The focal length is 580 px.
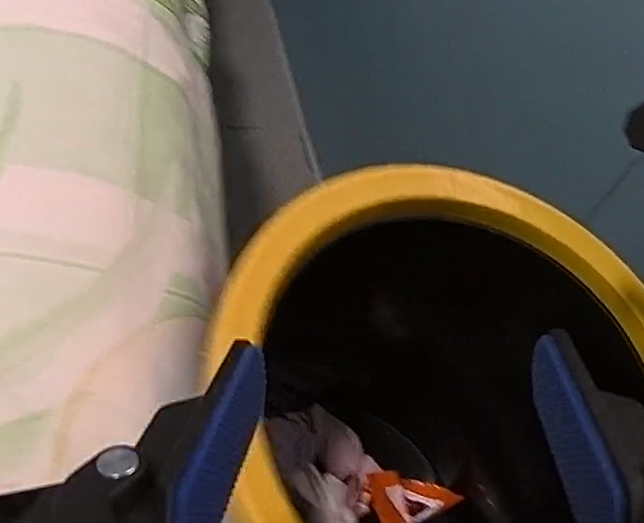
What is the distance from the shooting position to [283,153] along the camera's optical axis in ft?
3.56

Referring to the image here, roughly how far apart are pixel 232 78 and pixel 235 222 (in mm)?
396

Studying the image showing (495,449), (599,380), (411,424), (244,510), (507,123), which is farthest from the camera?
(507,123)

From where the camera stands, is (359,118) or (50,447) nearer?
(50,447)

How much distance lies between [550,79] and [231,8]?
42.03 inches

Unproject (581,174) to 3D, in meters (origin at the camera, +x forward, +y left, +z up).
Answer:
(0.473, -0.231, 0.075)

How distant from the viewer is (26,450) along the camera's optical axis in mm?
197

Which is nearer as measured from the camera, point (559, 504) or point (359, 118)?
point (559, 504)

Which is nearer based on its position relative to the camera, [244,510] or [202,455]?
[202,455]

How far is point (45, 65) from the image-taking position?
31.1cm

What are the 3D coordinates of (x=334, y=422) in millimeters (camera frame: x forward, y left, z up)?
(475, -8, -136)

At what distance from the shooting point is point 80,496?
0.07m

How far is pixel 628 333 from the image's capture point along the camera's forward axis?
31.3 centimetres

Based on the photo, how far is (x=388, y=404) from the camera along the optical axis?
48.9 centimetres

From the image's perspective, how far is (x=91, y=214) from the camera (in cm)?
27.1

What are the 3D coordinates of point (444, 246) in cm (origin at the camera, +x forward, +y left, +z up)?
(34.4, -7.4, 0.9)

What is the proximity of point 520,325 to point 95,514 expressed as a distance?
34.1cm

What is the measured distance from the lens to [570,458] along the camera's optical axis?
90 millimetres

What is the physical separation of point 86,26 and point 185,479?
0.35 meters

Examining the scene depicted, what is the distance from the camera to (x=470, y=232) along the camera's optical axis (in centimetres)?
33.8

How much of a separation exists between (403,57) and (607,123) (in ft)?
1.29

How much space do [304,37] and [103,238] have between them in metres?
1.01

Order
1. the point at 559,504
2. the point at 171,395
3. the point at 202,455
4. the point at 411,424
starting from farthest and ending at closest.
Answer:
the point at 411,424, the point at 559,504, the point at 171,395, the point at 202,455
